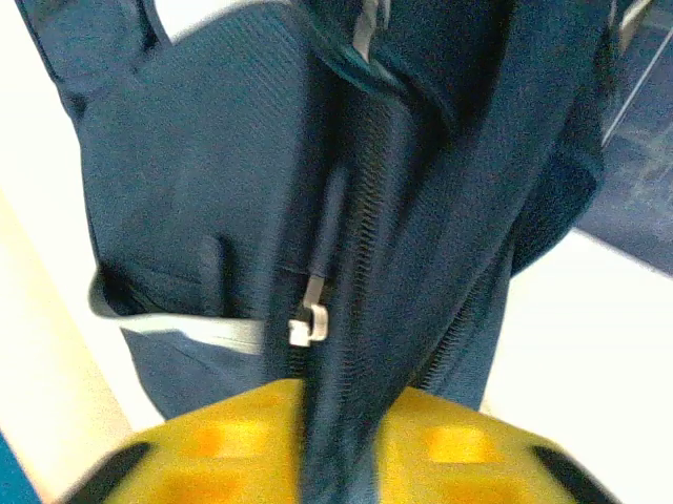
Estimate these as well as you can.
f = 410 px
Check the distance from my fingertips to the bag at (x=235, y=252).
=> 9.4cm
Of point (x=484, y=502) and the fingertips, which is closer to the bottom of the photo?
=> point (x=484, y=502)
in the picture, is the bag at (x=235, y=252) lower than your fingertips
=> no
